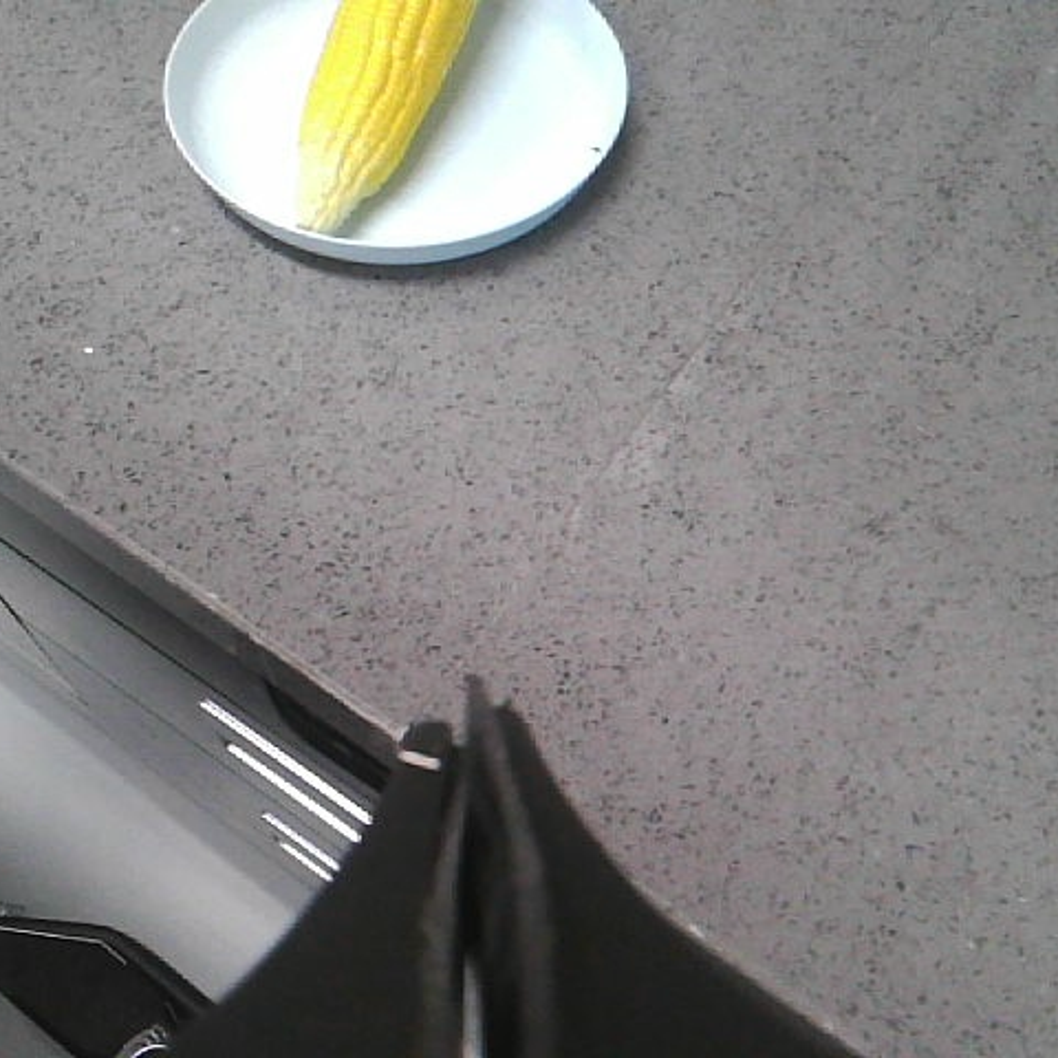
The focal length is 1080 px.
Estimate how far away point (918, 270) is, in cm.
41.7
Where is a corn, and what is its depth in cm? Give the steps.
Location: (386, 56)
Opposite edges: (313, 80), (418, 126)
Apparent span = √((418 − 313)² + (126 − 80)²) = 115 px
True span ≈ 4.2 cm
Depth = focal length × true span ÷ apparent span = 1080 × 4.2 ÷ 115 = 39.4 cm
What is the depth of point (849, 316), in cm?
40.4
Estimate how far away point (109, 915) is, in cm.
105.2
